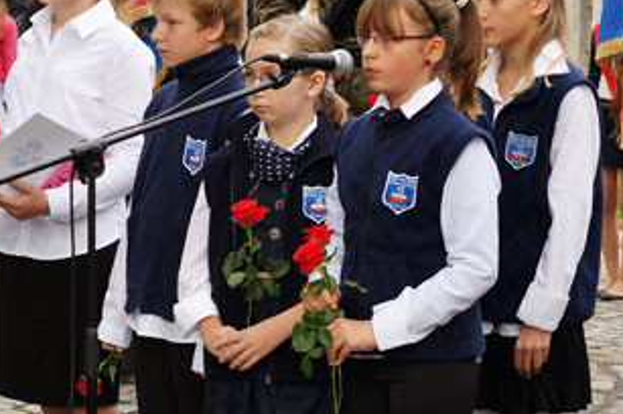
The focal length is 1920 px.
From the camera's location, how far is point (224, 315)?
4.90m

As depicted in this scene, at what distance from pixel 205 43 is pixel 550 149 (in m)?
0.97

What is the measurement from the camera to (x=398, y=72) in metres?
4.69

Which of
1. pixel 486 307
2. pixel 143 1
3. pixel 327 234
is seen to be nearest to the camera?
pixel 327 234

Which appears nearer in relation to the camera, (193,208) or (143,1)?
(193,208)

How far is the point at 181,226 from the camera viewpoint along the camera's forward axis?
508 cm

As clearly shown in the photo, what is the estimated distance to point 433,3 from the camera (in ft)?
15.5

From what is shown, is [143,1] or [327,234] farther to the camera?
[143,1]

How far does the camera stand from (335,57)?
431cm

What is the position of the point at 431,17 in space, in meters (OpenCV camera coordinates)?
(0.29, -0.46, 4.73)

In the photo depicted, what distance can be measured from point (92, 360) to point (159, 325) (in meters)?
1.01

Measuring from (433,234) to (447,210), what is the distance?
0.08 m

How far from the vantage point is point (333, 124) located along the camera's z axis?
16.5ft

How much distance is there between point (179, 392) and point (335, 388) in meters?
0.65

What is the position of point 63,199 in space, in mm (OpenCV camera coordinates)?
(-697, -21, 5379)

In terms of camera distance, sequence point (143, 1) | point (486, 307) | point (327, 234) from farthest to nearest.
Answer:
point (143, 1)
point (486, 307)
point (327, 234)

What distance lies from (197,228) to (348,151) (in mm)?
477

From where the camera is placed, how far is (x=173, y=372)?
5204 mm

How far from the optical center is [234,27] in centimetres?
525

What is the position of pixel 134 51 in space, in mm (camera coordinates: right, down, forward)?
(-515, -453, 5596)

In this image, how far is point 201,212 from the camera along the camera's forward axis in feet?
16.4

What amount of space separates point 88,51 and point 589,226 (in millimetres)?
1512

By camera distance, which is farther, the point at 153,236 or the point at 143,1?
the point at 143,1
